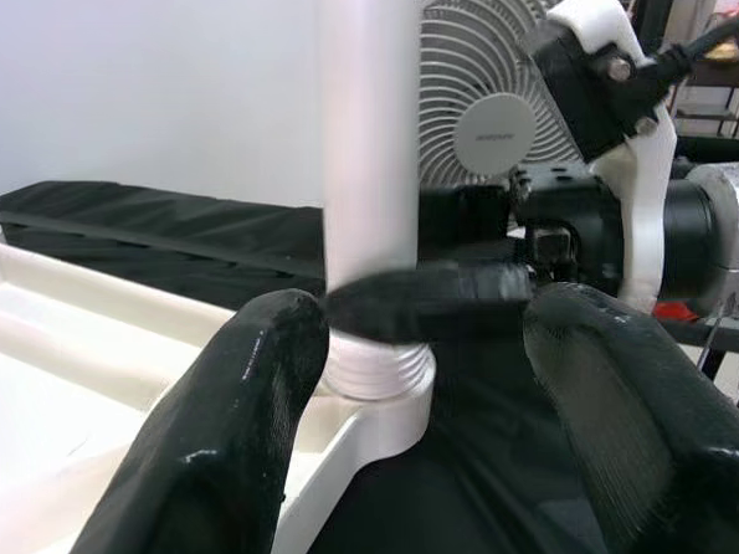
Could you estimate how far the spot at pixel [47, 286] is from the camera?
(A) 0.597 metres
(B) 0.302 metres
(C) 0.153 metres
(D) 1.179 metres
(B)
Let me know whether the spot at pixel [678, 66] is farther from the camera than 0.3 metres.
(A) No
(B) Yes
(A)
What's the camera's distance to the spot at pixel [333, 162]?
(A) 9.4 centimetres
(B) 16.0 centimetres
(B)
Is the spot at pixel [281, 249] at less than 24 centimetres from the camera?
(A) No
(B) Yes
(A)
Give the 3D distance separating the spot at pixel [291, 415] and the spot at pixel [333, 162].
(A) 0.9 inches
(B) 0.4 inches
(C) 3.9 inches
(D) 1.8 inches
(C)
